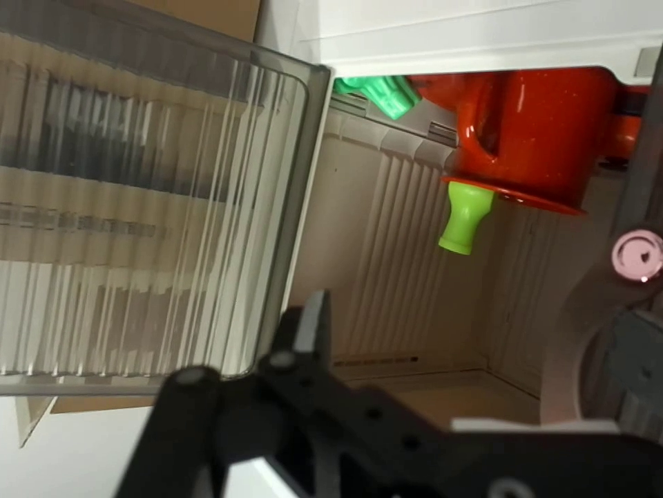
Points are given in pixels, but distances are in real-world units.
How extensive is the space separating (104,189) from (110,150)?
0.068 ft

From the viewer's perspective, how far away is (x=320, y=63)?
0.937 ft

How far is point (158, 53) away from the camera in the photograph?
0.27 meters

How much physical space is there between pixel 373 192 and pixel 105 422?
129.5cm

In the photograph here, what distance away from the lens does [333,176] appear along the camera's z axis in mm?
376

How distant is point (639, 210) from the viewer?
14.4 cm

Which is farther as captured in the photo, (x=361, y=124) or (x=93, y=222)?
(x=361, y=124)

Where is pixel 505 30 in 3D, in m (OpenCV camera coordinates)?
(0.062, -0.078, 0.176)

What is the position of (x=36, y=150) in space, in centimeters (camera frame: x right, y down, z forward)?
(-14.6, -4.9, 26.5)

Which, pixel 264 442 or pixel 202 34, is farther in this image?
pixel 202 34

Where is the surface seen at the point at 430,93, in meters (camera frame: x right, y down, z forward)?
(0.069, -0.108, 0.348)

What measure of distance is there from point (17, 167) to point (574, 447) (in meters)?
0.27

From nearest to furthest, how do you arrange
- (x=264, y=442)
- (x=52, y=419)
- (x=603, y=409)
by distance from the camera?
1. (x=264, y=442)
2. (x=603, y=409)
3. (x=52, y=419)

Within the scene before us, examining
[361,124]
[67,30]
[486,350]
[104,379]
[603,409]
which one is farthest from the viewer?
[486,350]

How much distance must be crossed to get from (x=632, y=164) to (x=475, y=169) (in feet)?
0.45

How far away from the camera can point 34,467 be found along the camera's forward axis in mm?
1381

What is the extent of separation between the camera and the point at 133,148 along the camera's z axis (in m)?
0.28

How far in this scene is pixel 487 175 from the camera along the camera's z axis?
0.28 m

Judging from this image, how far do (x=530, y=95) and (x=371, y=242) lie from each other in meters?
0.18

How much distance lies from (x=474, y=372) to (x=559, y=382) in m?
0.36

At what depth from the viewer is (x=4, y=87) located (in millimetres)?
253

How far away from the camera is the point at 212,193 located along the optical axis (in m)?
0.30

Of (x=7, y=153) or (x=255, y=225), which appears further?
(x=255, y=225)
